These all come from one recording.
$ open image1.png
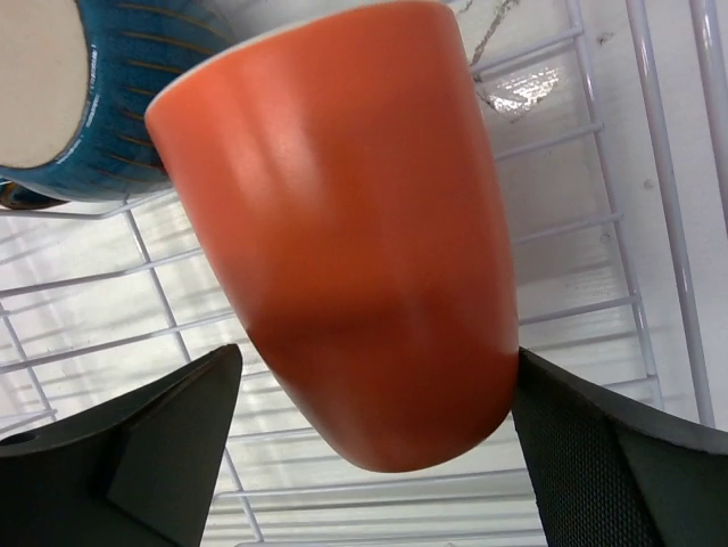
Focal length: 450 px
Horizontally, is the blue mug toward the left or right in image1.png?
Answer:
left
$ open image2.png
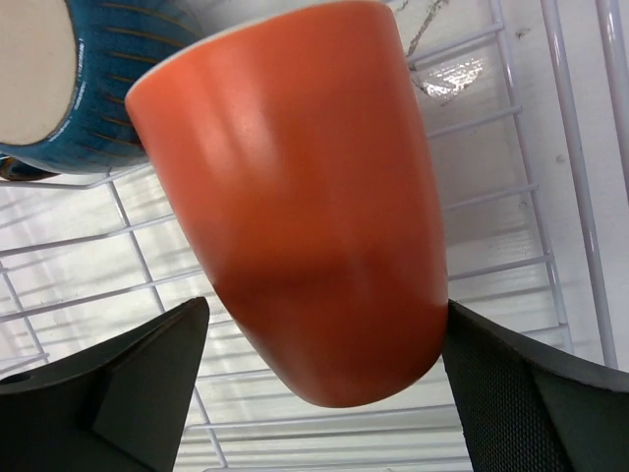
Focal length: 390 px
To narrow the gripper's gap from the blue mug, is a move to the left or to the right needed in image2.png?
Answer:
left
